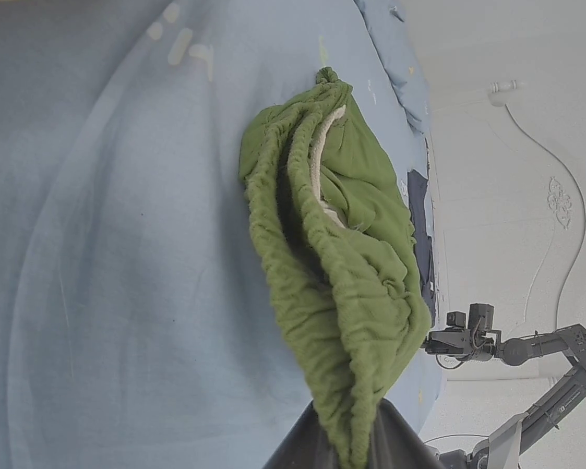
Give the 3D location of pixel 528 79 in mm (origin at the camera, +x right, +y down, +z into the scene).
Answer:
(1160, -853, 966)

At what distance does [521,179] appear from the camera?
86.4 cm

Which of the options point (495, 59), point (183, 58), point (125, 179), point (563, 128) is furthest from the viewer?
point (495, 59)

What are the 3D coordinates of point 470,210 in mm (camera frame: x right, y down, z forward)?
(723, -112, 961)

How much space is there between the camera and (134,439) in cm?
8.5

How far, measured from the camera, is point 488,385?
0.706 meters

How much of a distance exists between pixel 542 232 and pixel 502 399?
0.653m

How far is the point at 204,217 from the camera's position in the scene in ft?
0.453

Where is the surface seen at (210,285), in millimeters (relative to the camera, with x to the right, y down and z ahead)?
(-42, 25, 135)

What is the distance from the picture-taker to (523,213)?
82.4 centimetres

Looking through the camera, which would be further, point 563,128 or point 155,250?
point 563,128

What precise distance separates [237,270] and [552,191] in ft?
4.057

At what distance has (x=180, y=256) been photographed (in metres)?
0.124

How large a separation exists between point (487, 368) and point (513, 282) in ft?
1.113

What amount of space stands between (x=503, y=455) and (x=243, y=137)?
2.042 feet

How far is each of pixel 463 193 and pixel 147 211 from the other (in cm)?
119.5

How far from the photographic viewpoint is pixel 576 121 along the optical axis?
30.02 inches

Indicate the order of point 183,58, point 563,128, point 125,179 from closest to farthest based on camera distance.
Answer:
point 125,179 → point 183,58 → point 563,128

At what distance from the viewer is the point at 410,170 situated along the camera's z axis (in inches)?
27.29

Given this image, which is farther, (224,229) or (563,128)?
(563,128)

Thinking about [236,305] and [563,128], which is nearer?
[236,305]

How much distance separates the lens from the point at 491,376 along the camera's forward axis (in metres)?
0.724

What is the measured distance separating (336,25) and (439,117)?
1111 mm
